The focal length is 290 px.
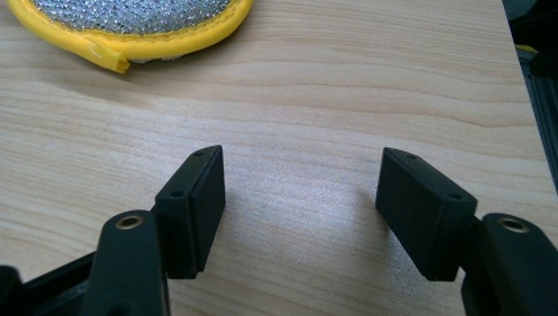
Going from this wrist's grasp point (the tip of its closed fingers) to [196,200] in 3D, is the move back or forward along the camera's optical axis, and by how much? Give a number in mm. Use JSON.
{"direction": "back", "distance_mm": 45}

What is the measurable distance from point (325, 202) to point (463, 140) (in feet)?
0.236

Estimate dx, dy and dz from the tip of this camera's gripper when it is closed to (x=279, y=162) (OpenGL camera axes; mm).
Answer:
(-8, 4, -9)

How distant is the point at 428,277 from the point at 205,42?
0.127 meters

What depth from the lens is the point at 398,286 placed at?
9.9cm

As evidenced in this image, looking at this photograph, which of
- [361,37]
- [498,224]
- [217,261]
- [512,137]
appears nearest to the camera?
[498,224]

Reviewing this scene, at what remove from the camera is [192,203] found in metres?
0.066

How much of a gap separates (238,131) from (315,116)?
0.036m

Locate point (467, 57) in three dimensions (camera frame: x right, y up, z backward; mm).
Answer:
(103, 55, -155)

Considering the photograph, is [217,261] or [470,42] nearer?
[217,261]

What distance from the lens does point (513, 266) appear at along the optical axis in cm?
5.2

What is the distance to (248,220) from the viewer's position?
0.109 m

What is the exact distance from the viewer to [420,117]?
0.134 m

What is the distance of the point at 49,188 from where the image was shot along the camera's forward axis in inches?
4.42

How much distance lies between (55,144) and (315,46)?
132 millimetres

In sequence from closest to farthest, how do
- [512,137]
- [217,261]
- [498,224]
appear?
[498,224], [217,261], [512,137]

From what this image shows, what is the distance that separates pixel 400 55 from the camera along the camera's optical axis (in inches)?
6.05

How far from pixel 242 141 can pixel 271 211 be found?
1.34 inches

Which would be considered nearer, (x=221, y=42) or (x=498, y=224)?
(x=498, y=224)

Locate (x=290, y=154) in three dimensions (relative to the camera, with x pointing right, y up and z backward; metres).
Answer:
(0.005, 0.001, -0.123)

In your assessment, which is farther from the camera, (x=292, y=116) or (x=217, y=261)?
(x=292, y=116)

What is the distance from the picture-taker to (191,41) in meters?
0.130

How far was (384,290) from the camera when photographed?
98mm

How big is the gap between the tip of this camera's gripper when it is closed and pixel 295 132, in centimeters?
2.4

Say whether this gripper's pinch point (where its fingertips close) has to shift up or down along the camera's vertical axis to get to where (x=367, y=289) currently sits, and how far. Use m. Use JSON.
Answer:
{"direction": "down", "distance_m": 0.039}

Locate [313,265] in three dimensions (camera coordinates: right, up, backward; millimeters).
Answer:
(13, -38, -102)

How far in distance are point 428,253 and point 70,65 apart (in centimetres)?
17.4
